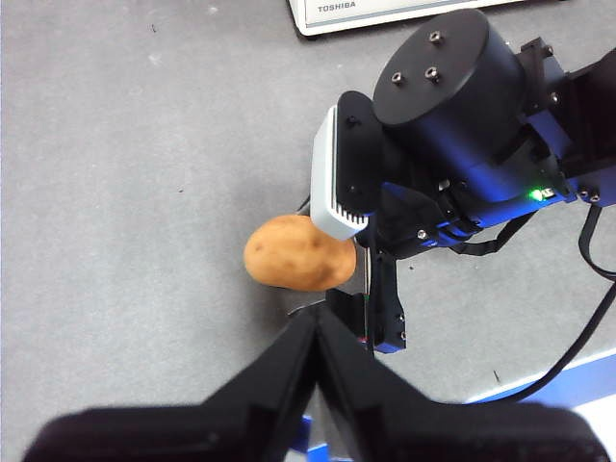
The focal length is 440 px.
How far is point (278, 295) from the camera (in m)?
0.381
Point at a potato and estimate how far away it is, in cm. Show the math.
Pixel: (290, 254)
Endpoints: (246, 243), (355, 262)
Apparent span = √((355 − 246)² + (262 − 243)²) = 111 px
True span ≈ 8.2 cm
Depth = focal length × true span / apparent span = 440 × 8.2 / 111 = 32.5 cm
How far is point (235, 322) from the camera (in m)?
0.372
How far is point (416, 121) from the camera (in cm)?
19.6
